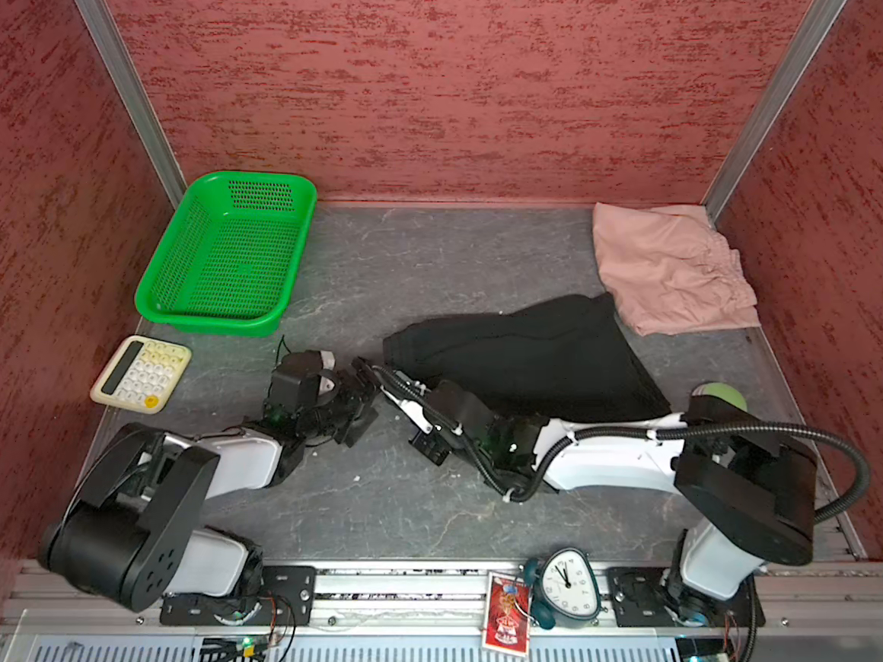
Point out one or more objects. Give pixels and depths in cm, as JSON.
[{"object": "pink shorts", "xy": [663, 268], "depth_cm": 108.7}, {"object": "green plastic basket", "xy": [230, 256], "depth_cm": 113.6}, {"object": "white teal alarm clock", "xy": [564, 589], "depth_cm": 72.9}, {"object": "red card packet", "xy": [507, 601], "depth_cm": 73.5}, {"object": "aluminium front rail", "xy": [453, 640], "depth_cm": 72.6}]
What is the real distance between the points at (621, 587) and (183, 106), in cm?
110.1
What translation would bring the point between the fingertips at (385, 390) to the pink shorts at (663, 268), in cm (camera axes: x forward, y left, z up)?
18.2, -53.5, 19.8
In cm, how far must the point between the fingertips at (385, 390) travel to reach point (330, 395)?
12.3
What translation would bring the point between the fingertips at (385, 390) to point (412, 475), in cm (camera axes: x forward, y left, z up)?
-4.3, -4.5, -12.2
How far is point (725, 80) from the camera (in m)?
1.028
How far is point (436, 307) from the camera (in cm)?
106.4
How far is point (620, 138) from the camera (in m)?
1.130
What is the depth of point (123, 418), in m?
0.910
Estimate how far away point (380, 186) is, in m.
1.236
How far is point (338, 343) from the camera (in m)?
1.013
